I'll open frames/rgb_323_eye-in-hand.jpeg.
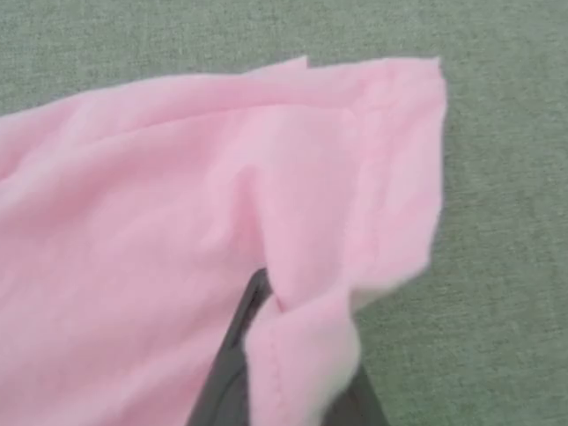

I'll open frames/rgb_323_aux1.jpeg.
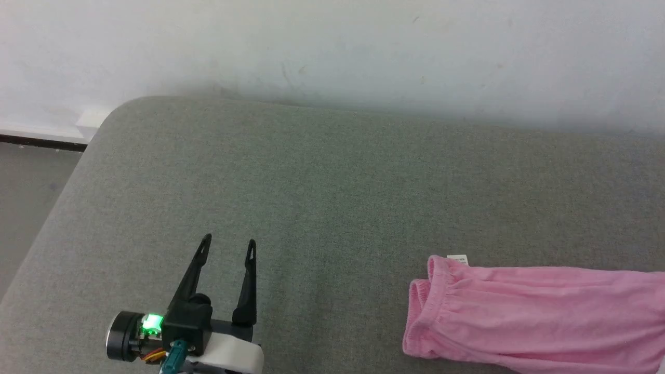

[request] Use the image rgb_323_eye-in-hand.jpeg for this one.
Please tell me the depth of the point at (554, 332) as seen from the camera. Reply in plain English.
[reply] The point at (554, 332) sits 12 cm from the camera.
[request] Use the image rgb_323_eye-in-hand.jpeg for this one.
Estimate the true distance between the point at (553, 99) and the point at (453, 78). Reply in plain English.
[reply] Straight-line distance, the point at (553, 99) to the point at (453, 78): 3 cm.
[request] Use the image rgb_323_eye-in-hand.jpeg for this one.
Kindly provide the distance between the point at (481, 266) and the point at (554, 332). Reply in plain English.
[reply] Measured point to point, the point at (481, 266) and the point at (554, 332) are 3 cm apart.
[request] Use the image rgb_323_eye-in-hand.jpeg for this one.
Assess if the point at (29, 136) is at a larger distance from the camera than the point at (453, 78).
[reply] no
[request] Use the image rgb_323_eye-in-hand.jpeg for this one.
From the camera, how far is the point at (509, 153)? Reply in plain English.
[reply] From the look of it, the point at (509, 153) is 14 cm from the camera.
